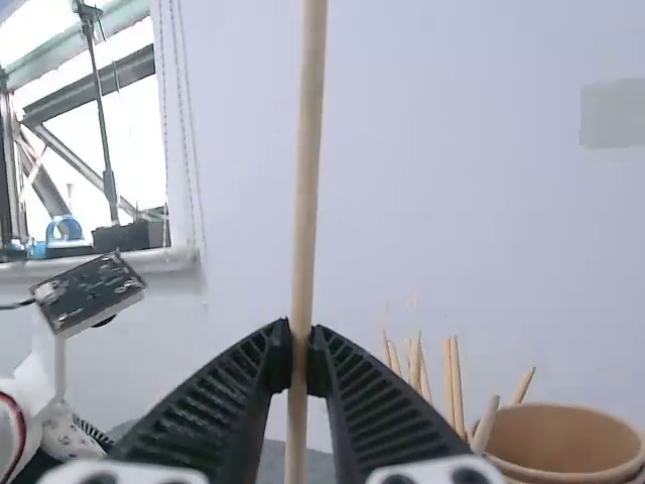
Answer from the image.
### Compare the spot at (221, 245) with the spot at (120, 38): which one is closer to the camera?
the spot at (221, 245)

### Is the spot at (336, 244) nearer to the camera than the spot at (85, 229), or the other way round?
the spot at (336, 244)

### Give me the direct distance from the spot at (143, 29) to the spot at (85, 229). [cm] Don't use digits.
forty-nine centimetres

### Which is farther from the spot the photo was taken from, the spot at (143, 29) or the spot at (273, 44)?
the spot at (143, 29)

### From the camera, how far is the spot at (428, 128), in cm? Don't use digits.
fifty-one centimetres

